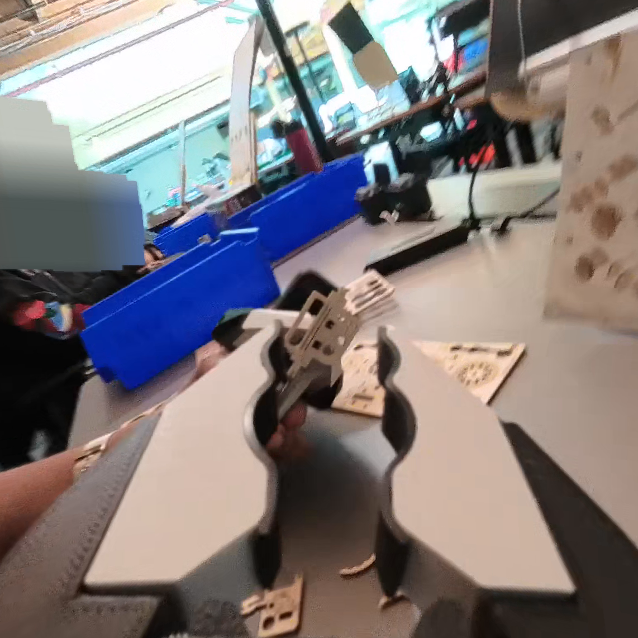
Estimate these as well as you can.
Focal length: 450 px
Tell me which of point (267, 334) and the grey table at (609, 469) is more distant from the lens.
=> the grey table at (609, 469)
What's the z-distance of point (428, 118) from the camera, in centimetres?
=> The depth is 251.8 centimetres.
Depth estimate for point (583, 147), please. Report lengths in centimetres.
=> 28.5 centimetres or so.
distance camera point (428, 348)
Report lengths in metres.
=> Approximately 0.369 metres.
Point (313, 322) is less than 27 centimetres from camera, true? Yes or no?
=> yes
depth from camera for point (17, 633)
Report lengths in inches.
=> 2.1 inches from the camera.
